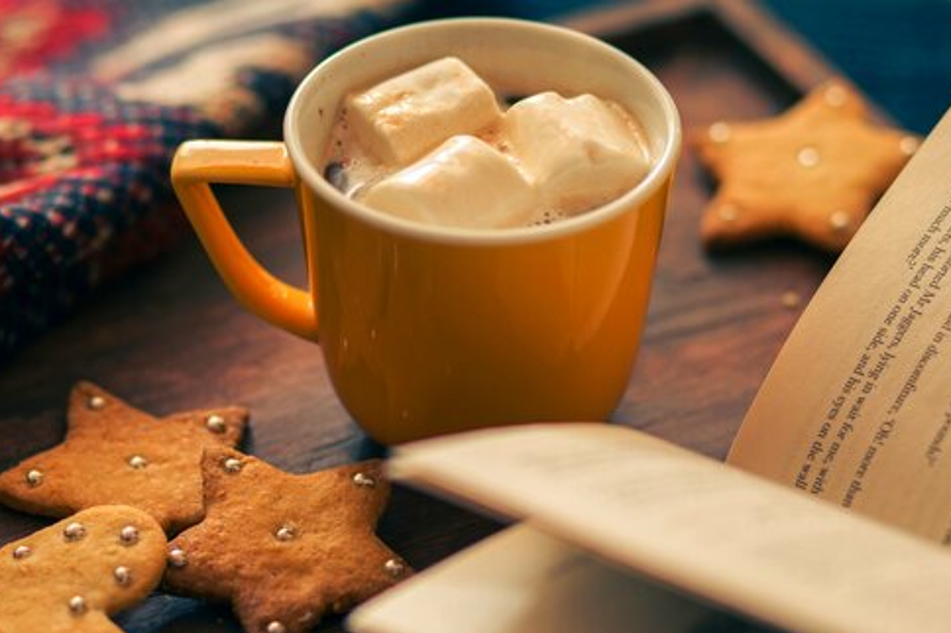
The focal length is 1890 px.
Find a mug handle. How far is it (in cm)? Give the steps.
Pixel: (223, 234)
Opposite edges: (205, 140), (295, 335)
Span in pixels = √((295 - 205)² + (335 - 140)²) = 215 px
Actual span ≈ 5.0 cm
Distance from the camera = focal length · actual span / span in pixels = 1890 · 5.0 / 215 = 44.0 cm
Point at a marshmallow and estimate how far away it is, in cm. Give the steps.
Pixel: (458, 189)
Opposite edges: (358, 197), (533, 189)
Span in pixels = √((533 - 358)² + (197 - 189)²) = 175 px
Actual span ≈ 3.7 cm
Distance from the camera = focal length · actual span / span in pixels = 1890 · 3.7 / 175 = 40.0 cm
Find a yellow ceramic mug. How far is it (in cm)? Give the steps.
Pixel: (454, 282)
Opposite edges: (183, 207), (651, 278)
Span in pixels = √((651 - 183)² + (278 - 207)²) = 473 px
Actual span ≈ 10.3 cm
Distance from the camera = focal length · actual span / span in pixels = 1890 · 10.3 / 473 = 41.2 cm
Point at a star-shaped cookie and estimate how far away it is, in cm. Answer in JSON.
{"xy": [122, 460], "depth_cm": 44.3}
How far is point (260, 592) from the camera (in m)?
0.407
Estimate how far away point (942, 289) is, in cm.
42.2
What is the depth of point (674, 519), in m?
0.346
